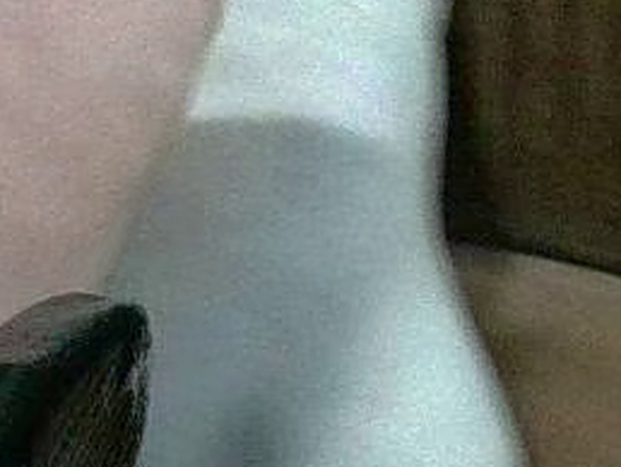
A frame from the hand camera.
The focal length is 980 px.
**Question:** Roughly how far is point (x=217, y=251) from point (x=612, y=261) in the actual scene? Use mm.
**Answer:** 323 mm

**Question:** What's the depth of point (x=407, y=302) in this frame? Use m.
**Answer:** 0.406 m

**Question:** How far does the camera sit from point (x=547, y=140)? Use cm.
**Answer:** 59.0 cm

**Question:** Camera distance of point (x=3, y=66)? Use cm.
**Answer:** 21.2 cm

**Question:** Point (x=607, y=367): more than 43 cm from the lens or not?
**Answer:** yep

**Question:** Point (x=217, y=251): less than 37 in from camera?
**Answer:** yep

